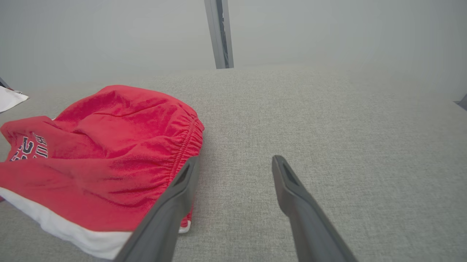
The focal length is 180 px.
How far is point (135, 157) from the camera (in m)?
0.124
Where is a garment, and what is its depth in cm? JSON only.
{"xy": [89, 168], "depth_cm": 12.8}
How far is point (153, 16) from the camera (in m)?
0.574
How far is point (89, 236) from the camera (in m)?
0.124
